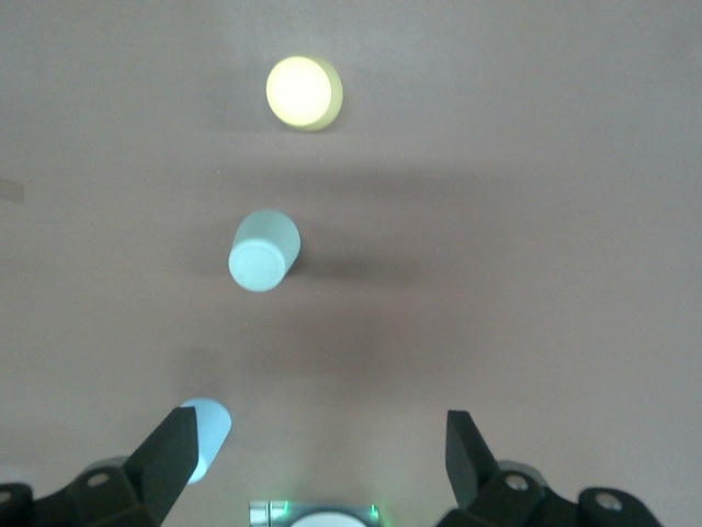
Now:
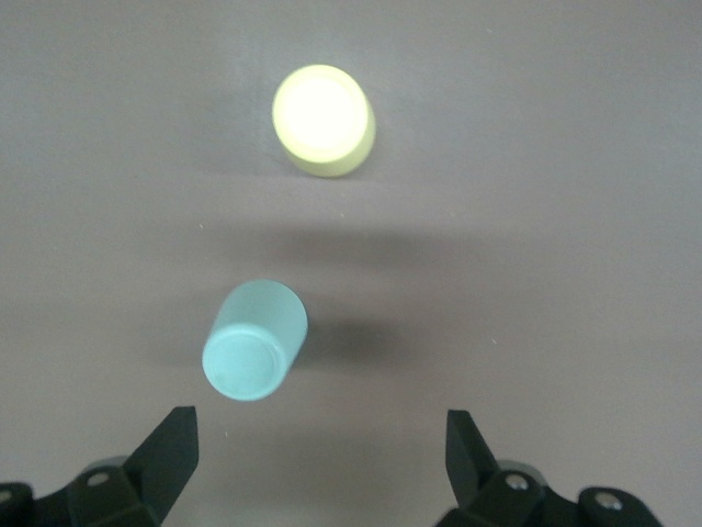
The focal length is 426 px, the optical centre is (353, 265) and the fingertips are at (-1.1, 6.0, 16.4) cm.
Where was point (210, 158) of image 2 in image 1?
[221, 121]
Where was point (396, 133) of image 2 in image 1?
[359, 96]
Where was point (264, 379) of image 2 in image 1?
[271, 276]
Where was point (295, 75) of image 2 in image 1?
[282, 63]
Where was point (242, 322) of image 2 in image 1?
[255, 237]
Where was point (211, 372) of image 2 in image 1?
[235, 272]
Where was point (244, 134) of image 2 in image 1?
[245, 102]
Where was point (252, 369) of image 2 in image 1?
[263, 269]
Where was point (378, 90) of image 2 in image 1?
[344, 64]
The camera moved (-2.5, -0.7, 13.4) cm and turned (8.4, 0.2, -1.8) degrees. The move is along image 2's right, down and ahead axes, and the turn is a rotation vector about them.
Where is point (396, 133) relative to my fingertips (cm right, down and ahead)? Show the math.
In image 1: (359, 96)
Lens distortion: small
Without the rotation = (359, 96) rotated by (-8.4, -0.2, 1.8) degrees = (361, 165)
Disparity in x = 361 − 396 = -35 px
Pixels from centre = 361 − 353 = 8 px
Depth = (focal length × move right − pixels from centre × move ahead) / disparity = (426 × (-2.5) − 8 × 13.4) / (-35) = (-1065 − 107.2) / (-35) = -1172.2 / (-35) = 33.5 cm
Right of the camera = (x − centre x) × depth / focal length = (396 − 353) × 33.5 / 426 = 3.4 cm
Down from the camera = (y − centre y) × depth / focal length = (133 − 265) × 33.5 / 426 = -10.4 cm
From the fingertips = (right, down, depth) − fingertips = (3.4, -10.4, 33.5) − (-1.1, 6.0, 16.4) = (4.5, -16.4, 17.1) cm
Between the fingers? no
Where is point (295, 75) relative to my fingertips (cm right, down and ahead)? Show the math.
In image 1: (282, 63)
Lens distortion: small
Without the rotation = (282, 63) rotated by (-8.4, -0.2, 1.8) degrees = (290, 133)
Disparity in y = 133 − 75 = 58 px
Pixels from centre = 133 − 265 = -132 px
Depth = (focal length × move down − pixels from centre × move ahead) / disparity = (426 × (-0.7) − (-132) × 13.4) / 58 = (-298.2 − (-1768.8)) / 58 = 1470.6 / 58 = 25.4 cm
Right of the camera = (x − centre x) × depth / focal length = (295 − 353) × 25.4 / 426 = -3.5 cm
Down from the camera = (y − centre y) × depth / focal length = (75 − 265) × 25.4 / 426 = -11.3 cm
From the fingertips = (right, down, depth) − fingertips = (-3.5, -11.3, 25.4) − (-1.1, 6.0, 16.4) = (-2.4, -17.3, 9.0) cm
Between the fingers? no
